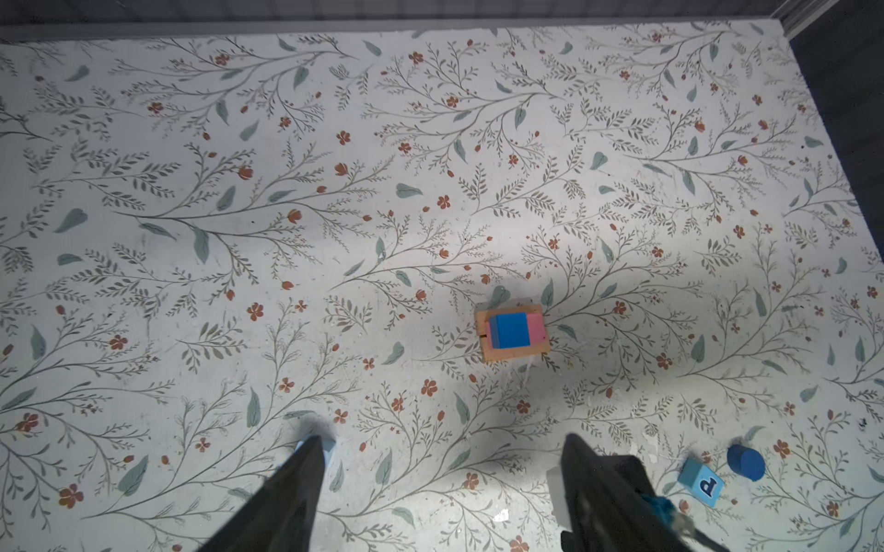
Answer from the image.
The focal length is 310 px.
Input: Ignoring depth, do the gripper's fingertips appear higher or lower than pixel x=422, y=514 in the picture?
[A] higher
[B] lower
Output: A
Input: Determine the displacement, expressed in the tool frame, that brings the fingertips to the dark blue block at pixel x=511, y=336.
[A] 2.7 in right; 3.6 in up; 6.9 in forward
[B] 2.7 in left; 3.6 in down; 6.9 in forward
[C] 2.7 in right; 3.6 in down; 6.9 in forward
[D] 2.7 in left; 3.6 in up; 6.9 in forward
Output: C
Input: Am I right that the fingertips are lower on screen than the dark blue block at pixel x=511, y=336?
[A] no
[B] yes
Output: B
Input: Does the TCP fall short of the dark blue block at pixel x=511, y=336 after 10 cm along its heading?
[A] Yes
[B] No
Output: A
